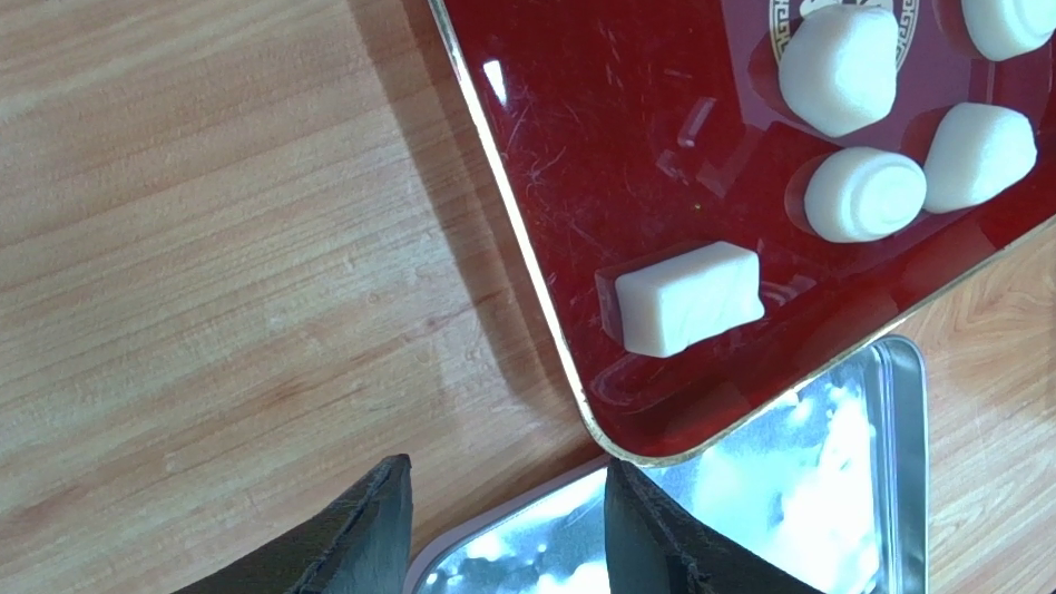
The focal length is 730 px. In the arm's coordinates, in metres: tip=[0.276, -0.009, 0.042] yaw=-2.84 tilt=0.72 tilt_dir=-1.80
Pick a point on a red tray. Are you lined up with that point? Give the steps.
Red tray: pixel (652, 149)
Where the gripper would land, going straight down: (449, 429)
Error right in the picture ≈ 0.053 m
Error up in the picture ≈ 0.067 m
Picture right, in the arm's axes = (cos(yaw), sin(yaw)) = (cos(-2.84), sin(-2.84)) = (-0.955, -0.297)
Picture up, in the arm's axes = (-sin(yaw), cos(yaw)) = (0.297, -0.955)
Move = error right × picture right + error up × picture up = 0.053 × (-0.955, -0.297) + 0.067 × (0.297, -0.955) = (-0.031, -0.080) m
Goal = tip + move = (0.276, -0.009) + (-0.031, -0.080) = (0.245, -0.089) m
Distance to move = √((-0.031)² + (-0.080)²) = 0.086 m
Lined up (within 0.02 m)? 0.086 ≥ 0.02, so no
